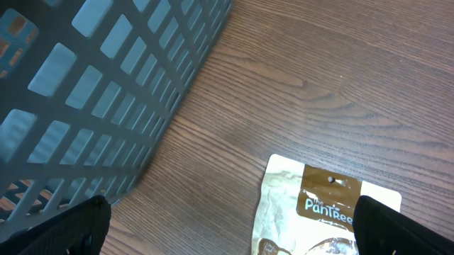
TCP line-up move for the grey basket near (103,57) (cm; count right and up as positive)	-8, 5
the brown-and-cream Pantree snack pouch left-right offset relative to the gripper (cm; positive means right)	10
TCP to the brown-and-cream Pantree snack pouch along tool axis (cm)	13
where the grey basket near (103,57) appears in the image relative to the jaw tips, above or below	above
